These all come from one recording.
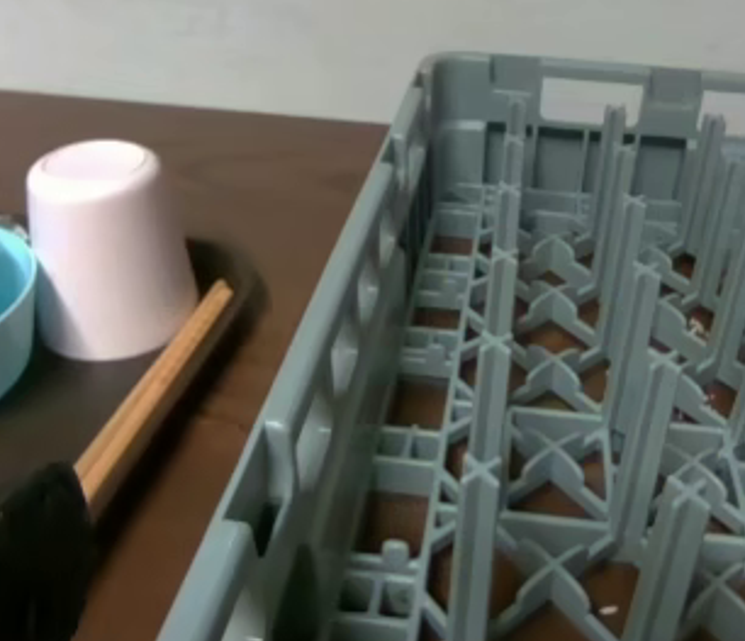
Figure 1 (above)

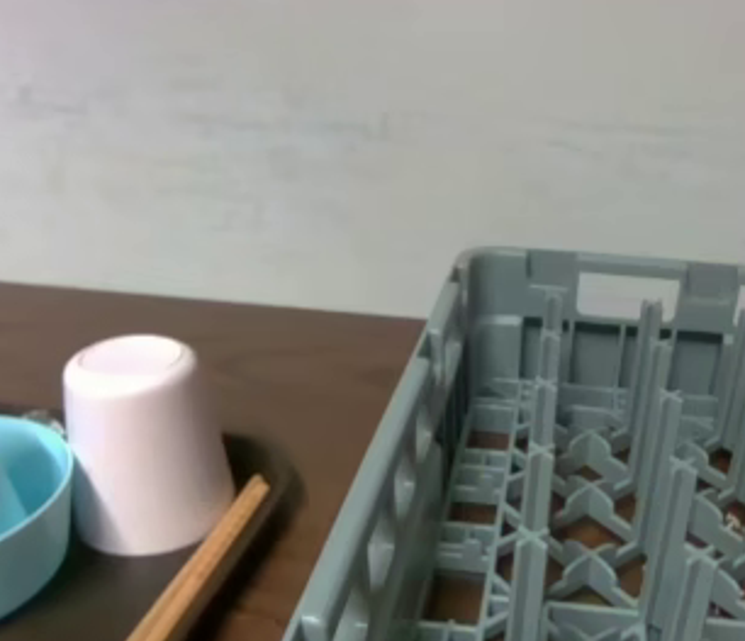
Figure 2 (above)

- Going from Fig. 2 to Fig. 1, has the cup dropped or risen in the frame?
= risen
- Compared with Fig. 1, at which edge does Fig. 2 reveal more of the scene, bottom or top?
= top
